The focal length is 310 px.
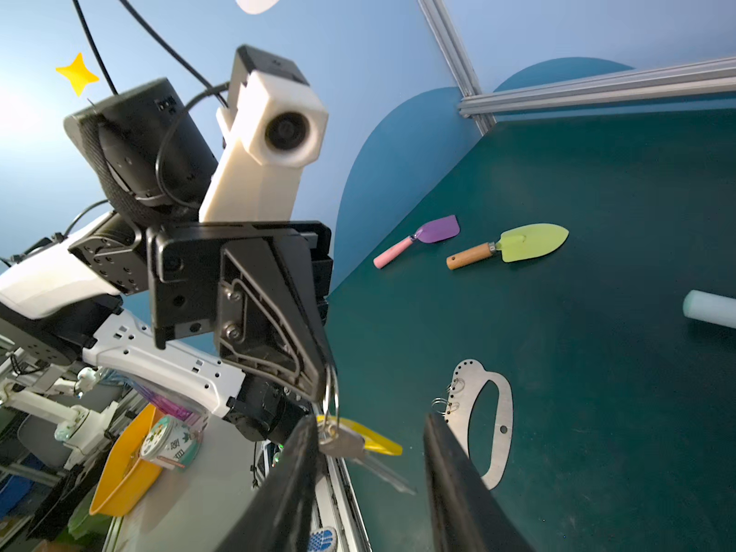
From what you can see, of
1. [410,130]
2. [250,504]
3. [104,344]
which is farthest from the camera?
[410,130]

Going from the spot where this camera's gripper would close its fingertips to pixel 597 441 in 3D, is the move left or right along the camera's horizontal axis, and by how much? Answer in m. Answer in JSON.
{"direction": "right", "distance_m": 0.220}

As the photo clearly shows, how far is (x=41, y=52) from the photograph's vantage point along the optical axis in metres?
0.494

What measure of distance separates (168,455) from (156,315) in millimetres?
700

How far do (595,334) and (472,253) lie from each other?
21.3cm

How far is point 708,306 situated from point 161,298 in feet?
1.423

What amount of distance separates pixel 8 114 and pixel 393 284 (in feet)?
2.408

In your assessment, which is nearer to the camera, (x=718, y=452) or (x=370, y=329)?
(x=718, y=452)

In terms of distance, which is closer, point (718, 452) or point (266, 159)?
point (266, 159)

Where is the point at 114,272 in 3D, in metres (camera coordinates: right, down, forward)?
(-0.202, -0.003, 0.248)

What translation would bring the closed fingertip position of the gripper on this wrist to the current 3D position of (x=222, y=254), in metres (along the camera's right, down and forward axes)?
(-0.072, -0.054, 0.058)

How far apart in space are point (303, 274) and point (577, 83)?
63.2cm

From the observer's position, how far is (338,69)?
2.179 ft

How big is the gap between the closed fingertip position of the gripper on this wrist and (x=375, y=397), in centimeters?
42.9

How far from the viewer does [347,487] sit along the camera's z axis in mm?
450

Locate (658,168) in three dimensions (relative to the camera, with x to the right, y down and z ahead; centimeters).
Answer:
(41.5, -14.5, 43.2)

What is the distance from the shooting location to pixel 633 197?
43.0cm

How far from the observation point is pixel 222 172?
149 mm

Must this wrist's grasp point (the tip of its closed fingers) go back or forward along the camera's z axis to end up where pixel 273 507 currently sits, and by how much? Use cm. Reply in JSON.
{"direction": "back", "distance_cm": 2.8}

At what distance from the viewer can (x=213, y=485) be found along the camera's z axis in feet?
2.033

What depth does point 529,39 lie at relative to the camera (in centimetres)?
57.8

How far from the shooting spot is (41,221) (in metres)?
0.575

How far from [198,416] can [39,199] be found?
0.540m

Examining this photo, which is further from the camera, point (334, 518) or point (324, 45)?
point (324, 45)

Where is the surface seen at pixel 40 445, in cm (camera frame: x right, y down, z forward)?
(-128.9, 62.1, 127.6)

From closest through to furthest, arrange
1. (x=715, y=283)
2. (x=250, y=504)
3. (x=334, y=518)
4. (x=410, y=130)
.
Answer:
(x=250, y=504), (x=715, y=283), (x=334, y=518), (x=410, y=130)

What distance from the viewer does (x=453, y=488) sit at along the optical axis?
0.069 metres
